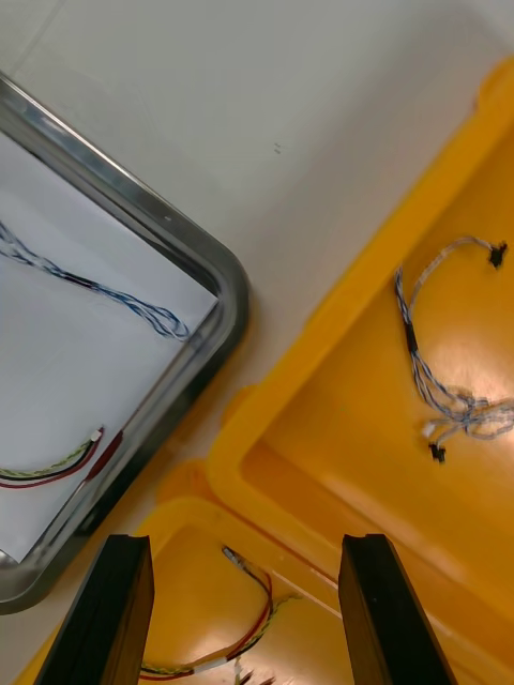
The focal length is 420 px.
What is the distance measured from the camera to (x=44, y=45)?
0.231m

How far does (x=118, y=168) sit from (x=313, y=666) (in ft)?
1.137

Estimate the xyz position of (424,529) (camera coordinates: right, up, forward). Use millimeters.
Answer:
(120, -128, 286)

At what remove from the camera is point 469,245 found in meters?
0.260

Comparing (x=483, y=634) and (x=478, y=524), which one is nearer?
(x=483, y=634)

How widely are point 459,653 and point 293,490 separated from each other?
12.4cm

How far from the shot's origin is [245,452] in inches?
8.00

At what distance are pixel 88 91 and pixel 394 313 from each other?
0.221 meters

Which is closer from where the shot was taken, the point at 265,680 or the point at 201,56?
the point at 201,56

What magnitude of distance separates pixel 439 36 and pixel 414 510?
293mm

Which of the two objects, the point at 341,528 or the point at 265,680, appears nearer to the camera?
the point at 341,528

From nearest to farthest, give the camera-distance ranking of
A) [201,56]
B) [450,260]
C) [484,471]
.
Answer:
1. [201,56]
2. [450,260]
3. [484,471]

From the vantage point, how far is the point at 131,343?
255 millimetres

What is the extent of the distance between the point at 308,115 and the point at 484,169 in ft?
0.368

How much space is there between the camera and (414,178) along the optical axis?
0.831ft

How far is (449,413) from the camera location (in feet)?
0.895

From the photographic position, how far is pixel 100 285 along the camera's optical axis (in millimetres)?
249

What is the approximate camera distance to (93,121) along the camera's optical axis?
23.8 centimetres

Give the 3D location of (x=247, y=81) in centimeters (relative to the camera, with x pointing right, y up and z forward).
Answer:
(0.0, 14.9, 23.9)

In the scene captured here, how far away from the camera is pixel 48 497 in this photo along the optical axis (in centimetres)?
26.6

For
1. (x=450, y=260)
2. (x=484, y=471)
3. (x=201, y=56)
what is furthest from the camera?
(x=484, y=471)

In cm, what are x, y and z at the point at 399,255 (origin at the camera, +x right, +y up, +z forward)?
(7.0, 4.0, 19.4)

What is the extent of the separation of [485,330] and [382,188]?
0.364ft
